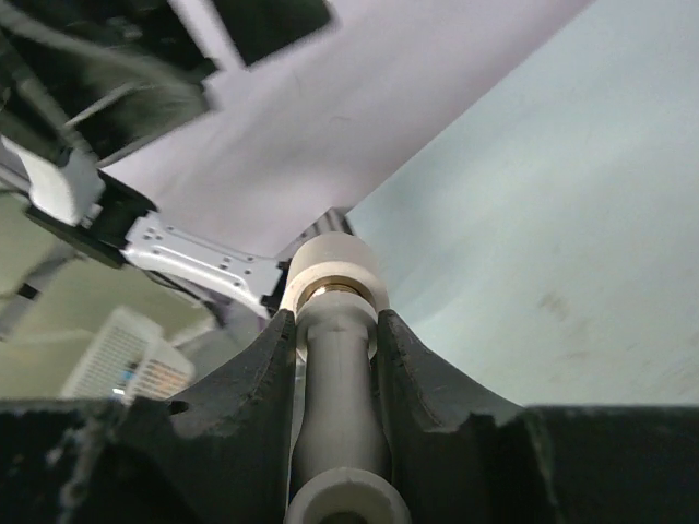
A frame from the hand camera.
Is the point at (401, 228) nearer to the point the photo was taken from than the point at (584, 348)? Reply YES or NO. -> NO
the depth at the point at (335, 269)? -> 15.6 cm
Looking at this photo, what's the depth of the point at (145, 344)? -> 105.2 cm
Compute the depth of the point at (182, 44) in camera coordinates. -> 27.3 cm
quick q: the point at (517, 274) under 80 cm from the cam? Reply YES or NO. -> YES
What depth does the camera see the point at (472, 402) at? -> 7.7 cm
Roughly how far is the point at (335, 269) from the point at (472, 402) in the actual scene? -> 8.5 cm
